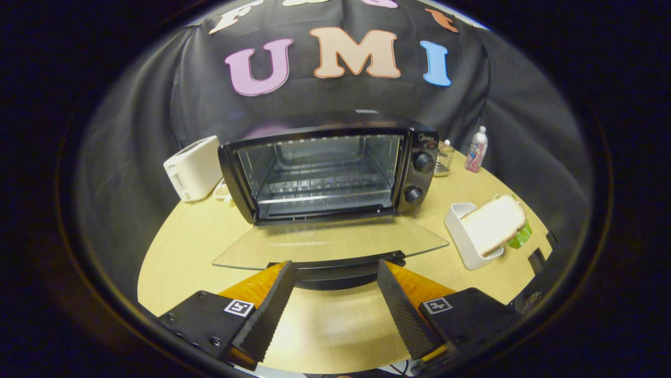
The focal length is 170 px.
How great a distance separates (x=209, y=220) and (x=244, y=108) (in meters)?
0.505

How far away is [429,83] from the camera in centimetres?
54.2

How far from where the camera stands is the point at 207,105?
501 millimetres

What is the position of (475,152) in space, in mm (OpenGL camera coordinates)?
(501, 157, -462)

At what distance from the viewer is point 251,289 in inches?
3.27

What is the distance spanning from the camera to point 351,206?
0.989ft

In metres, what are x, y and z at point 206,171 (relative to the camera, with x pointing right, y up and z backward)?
(-0.383, 0.063, -0.411)

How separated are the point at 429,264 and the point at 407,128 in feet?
0.772

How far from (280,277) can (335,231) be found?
19.8 cm

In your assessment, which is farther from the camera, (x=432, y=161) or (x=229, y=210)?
(x=229, y=210)

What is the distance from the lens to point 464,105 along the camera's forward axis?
0.598 meters

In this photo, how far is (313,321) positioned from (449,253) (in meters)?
0.242

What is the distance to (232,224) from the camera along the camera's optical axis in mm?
316

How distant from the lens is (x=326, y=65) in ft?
1.599

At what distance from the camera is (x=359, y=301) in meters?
0.177

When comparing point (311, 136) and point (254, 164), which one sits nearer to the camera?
point (311, 136)

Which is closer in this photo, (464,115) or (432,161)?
(432,161)
